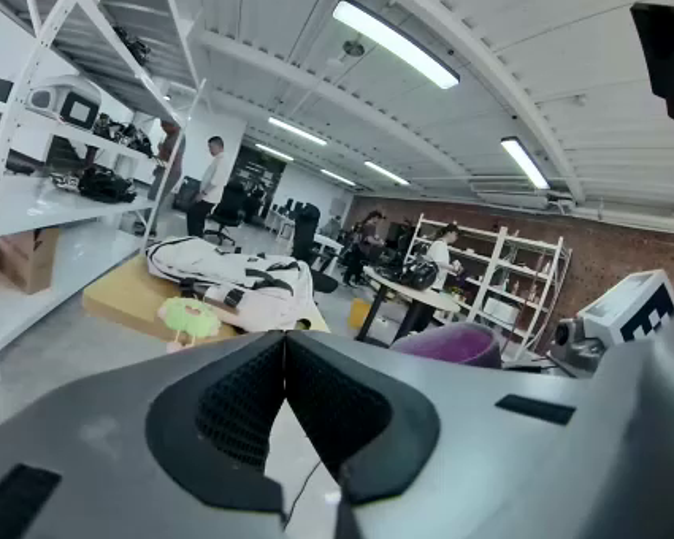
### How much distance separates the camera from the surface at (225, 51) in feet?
6.7

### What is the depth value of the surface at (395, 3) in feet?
4.0

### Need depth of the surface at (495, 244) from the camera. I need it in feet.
12.9

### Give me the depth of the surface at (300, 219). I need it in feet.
8.2

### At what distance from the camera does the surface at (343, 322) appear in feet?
10.2

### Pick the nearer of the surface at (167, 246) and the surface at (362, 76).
surface at (167, 246)

